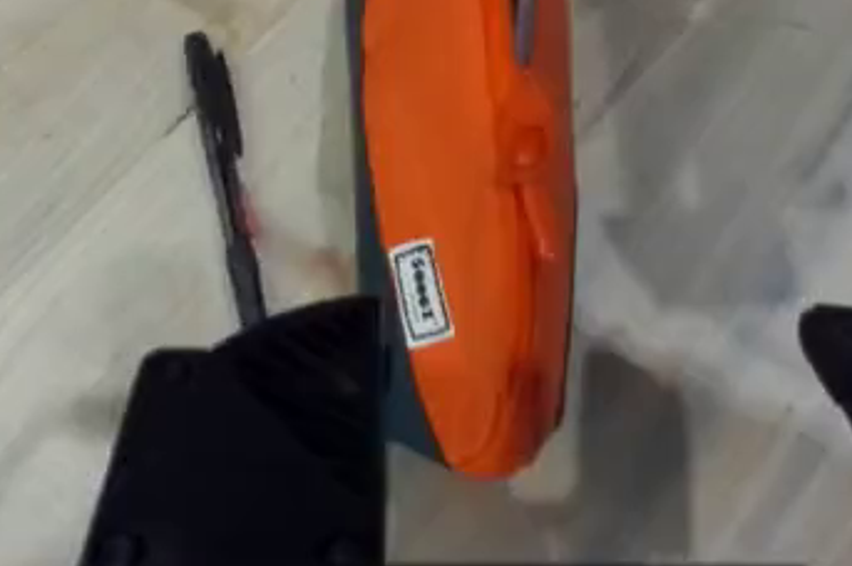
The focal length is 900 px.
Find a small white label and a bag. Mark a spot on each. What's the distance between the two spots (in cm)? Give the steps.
Small white label: pixel (418, 294), depth ≈ 32.3 cm
Bag: pixel (465, 145), depth ≈ 29.9 cm
Offset in the image plane ≈ 5.3 cm
Depth offset = 32.3 - 29.9 = 2.4 cm
Distance = √(offset in the image plane² + depth offset²) = √(5.3² + 2.4²) = 5.8 cm
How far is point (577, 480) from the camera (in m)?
0.361
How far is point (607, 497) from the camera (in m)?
0.361
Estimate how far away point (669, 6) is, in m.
0.423
